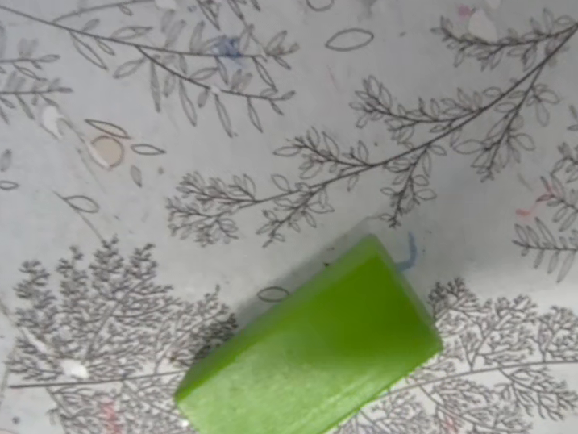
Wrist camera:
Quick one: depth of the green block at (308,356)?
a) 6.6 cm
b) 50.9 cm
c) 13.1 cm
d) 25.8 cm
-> c)
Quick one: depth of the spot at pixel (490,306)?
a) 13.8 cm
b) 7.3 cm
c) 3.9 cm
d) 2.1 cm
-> a)
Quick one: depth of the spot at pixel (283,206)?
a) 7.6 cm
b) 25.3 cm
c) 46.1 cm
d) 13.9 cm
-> d)
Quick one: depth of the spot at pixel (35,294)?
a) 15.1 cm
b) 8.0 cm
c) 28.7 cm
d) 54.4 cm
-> a)
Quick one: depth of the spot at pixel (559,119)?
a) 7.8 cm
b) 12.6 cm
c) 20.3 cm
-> b)
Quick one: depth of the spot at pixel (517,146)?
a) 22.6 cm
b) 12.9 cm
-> b)
